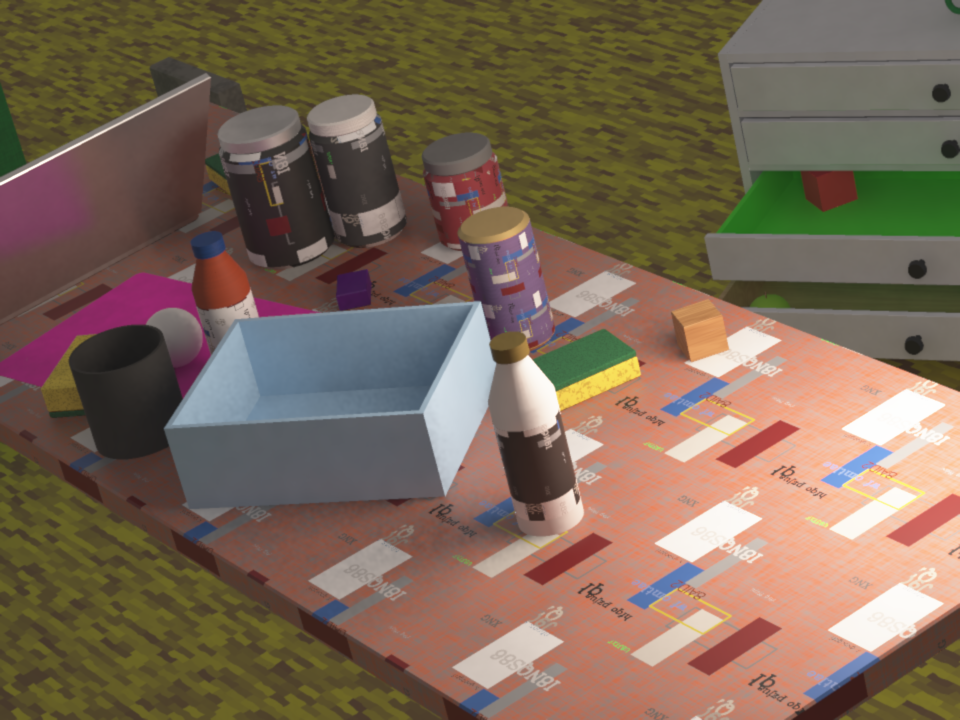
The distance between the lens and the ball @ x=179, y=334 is 276 cm.
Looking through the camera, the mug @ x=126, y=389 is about 262 cm away.
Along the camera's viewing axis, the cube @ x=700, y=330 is 257 cm out.
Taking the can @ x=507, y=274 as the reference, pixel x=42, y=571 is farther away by 180 cm.
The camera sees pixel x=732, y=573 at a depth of 227 cm.
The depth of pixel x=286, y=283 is 290 cm.
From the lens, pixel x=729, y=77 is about 439 cm away.
